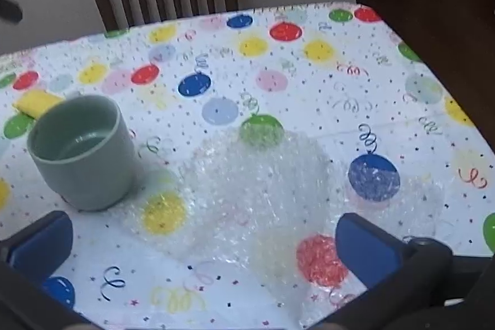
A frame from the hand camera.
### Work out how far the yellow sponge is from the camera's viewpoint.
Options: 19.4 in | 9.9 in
19.4 in

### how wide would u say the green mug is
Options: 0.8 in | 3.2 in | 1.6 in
3.2 in

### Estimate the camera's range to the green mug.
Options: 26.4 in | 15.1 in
15.1 in

